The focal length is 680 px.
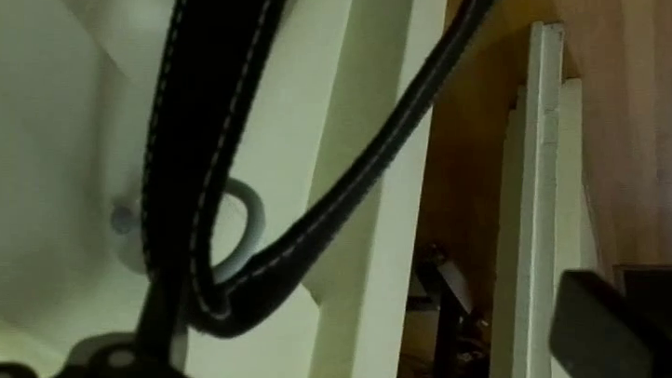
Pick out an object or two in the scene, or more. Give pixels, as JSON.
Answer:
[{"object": "wall hook", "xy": [256, 227]}]

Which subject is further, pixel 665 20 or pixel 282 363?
pixel 665 20

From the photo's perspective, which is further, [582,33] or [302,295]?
[582,33]

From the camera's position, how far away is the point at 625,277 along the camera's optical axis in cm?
259.9

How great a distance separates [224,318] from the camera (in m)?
0.178

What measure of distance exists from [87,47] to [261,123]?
0.156 metres

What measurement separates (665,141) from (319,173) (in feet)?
5.848

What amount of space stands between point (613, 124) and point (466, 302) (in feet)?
3.919

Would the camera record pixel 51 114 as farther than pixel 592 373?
Yes

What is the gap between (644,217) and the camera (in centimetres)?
226.4

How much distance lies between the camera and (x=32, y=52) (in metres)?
0.177

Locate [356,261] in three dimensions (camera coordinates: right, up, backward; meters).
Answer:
(0.010, -0.038, -0.362)

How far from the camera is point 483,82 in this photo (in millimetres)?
1853

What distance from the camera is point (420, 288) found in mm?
2737

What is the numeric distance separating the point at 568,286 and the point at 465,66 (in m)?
1.710

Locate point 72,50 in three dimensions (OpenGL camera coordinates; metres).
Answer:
(-0.077, 0.040, -0.192)

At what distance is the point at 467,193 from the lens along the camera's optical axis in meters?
2.298

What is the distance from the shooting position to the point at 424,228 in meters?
2.528
